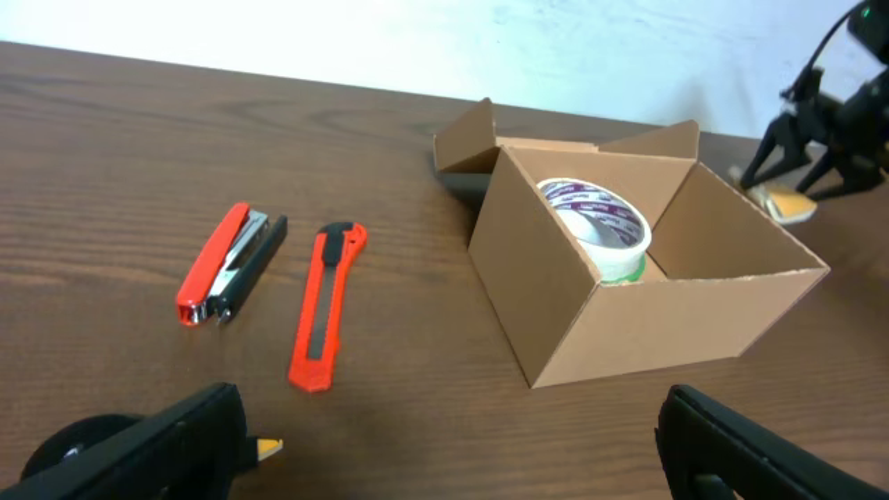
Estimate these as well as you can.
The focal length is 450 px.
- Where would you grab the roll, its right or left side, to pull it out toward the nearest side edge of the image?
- Right.
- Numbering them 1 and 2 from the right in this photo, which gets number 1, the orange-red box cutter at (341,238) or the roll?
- The roll.
